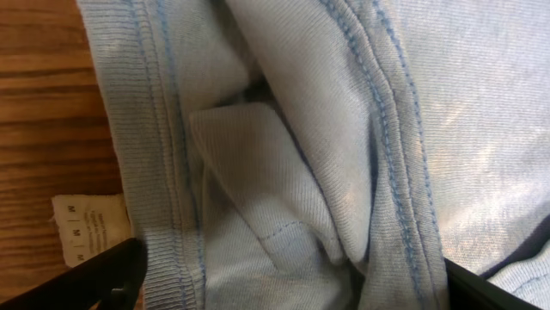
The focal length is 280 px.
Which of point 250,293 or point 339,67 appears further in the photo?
point 250,293

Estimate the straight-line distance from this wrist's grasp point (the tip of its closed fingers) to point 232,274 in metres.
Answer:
0.02

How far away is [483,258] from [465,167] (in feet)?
0.14

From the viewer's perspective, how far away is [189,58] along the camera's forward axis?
8.2 cm

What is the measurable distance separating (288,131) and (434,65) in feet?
0.18

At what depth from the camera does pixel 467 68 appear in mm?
97

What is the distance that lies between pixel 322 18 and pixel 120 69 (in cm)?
5.8

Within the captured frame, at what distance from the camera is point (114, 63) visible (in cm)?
7.8

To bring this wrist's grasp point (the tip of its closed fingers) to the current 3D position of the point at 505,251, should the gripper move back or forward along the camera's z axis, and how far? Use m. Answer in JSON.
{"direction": "forward", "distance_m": 0.018}

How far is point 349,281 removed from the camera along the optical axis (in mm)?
101

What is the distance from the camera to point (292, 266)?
0.10m

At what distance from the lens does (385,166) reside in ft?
0.27

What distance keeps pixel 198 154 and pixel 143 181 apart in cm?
1.8

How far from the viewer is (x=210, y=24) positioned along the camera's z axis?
0.08m

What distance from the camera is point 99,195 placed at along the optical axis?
3.59 inches

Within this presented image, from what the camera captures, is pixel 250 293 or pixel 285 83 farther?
pixel 250 293

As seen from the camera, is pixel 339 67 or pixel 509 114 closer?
pixel 339 67

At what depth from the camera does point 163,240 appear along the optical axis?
0.292 feet

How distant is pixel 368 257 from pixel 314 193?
2.8cm

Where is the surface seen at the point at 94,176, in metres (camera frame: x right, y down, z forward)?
(-0.059, 0.007, 0.090)

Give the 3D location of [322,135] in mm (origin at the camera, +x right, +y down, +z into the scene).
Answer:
(14, -6, 81)

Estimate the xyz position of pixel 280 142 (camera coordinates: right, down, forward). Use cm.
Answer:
(0.1, -0.4, 8.5)

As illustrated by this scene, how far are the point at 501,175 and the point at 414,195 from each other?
0.05m

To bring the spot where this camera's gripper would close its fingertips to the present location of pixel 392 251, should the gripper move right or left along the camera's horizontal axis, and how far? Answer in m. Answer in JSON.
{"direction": "right", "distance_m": 0.036}

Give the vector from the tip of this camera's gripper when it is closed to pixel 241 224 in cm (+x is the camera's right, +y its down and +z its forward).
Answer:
(-1.1, -1.1, -0.2)
